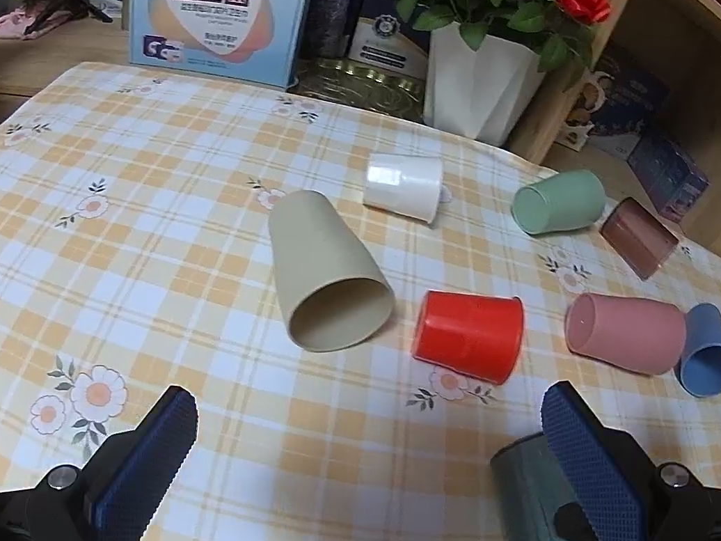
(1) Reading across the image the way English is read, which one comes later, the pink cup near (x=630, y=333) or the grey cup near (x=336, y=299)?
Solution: the pink cup
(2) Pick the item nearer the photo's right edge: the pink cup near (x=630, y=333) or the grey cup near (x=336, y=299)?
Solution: the pink cup
